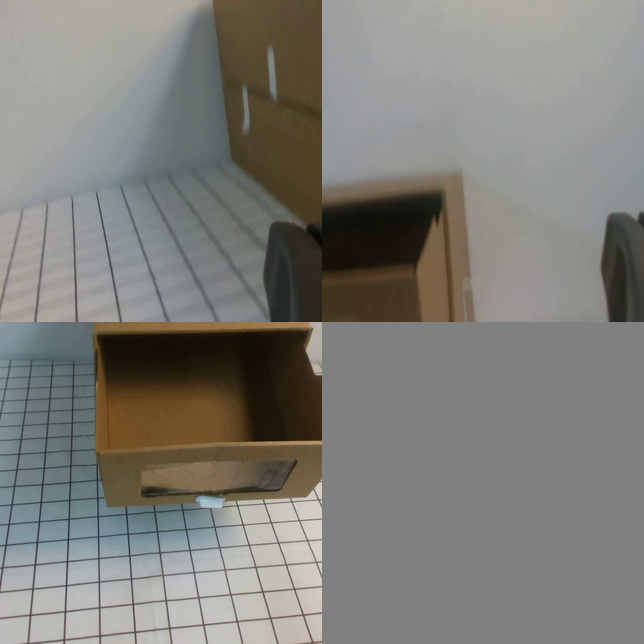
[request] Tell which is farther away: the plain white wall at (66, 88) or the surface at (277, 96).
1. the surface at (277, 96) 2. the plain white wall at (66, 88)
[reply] 2
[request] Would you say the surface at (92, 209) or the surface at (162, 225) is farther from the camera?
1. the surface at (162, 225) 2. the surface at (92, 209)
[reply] 2
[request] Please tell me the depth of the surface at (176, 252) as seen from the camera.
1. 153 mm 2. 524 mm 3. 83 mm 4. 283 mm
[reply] 2
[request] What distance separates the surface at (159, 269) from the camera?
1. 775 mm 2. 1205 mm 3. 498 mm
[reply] 3
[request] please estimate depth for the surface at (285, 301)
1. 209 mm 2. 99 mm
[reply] 2
